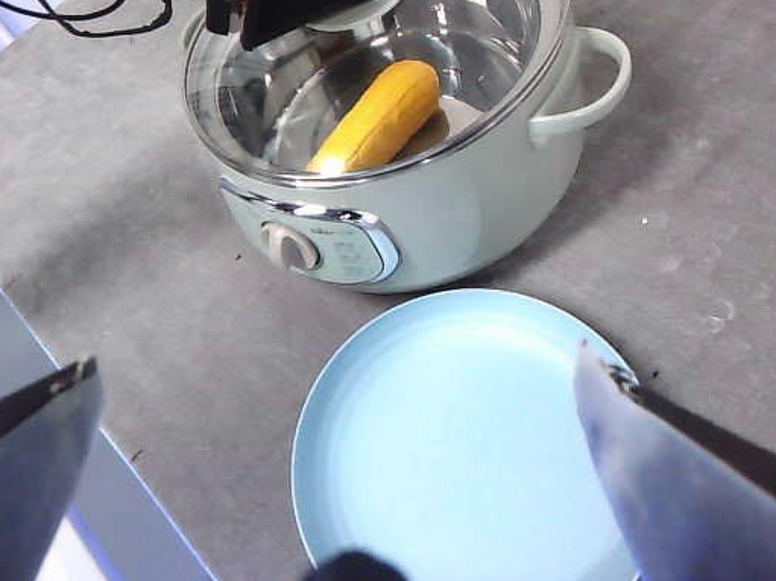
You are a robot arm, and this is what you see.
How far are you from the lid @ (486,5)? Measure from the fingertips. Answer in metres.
The fingertips are 0.389 m from the lid @ (486,5).
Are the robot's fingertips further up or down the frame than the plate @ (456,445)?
In the frame, the robot's fingertips appear further up.
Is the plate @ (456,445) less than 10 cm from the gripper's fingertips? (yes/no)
No.
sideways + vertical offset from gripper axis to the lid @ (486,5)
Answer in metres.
Aligning the claw with the lid @ (486,5) in the end effector's frame takes 0.096 m right and 0.055 m up.
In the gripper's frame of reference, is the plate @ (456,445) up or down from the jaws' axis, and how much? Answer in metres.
In the gripper's frame, the vertical correction needed to align with the plate @ (456,445) is 0.179 m down.
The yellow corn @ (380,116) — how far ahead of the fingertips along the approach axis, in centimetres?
32.8 cm from the fingertips.
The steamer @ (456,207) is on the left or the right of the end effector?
Right for the steamer @ (456,207).
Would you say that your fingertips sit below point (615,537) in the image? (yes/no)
No.
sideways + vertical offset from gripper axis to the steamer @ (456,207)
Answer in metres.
The alignment correction needed for the steamer @ (456,207) in the end effector's frame is 0.062 m right and 0.046 m down.
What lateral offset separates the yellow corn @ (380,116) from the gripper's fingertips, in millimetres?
24 mm right, roughly.
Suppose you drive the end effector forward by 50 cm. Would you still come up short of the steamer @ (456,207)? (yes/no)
No.
